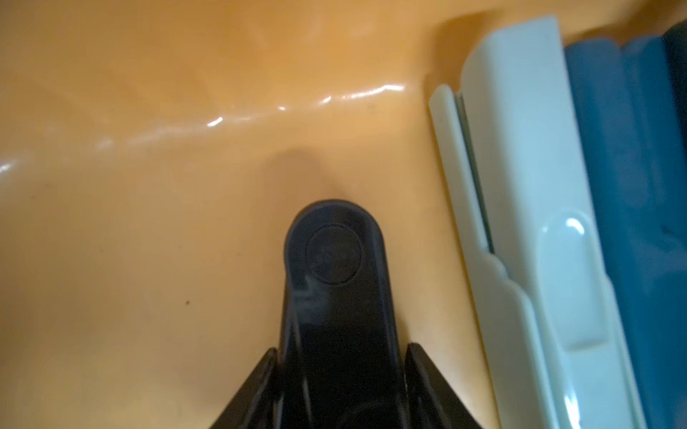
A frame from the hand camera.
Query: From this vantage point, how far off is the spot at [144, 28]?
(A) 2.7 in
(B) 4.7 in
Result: (A) 2.7 in
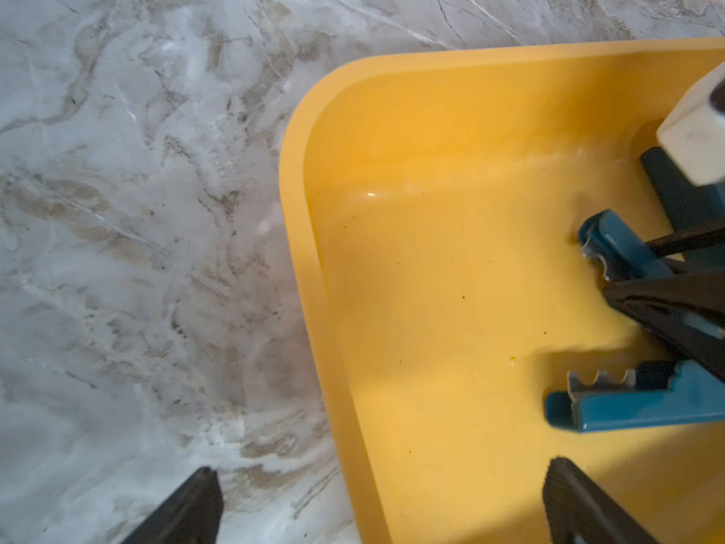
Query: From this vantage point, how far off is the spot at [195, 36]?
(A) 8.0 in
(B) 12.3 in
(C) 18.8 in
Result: (A) 8.0 in
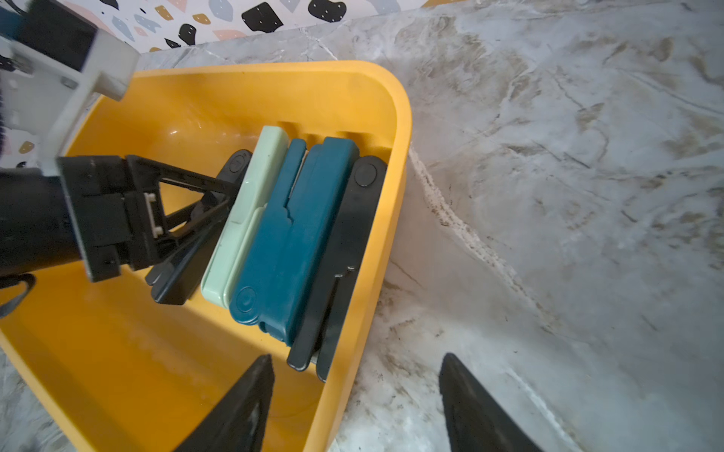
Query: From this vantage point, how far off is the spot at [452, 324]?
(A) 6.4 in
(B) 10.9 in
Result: (A) 6.4 in
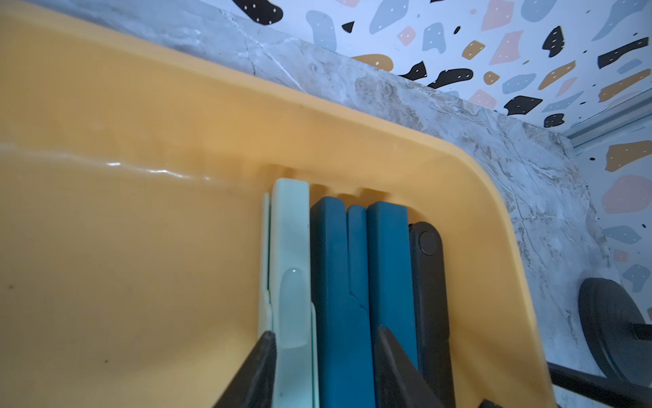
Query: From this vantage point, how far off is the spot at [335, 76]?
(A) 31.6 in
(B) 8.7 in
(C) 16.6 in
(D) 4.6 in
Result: (B) 8.7 in
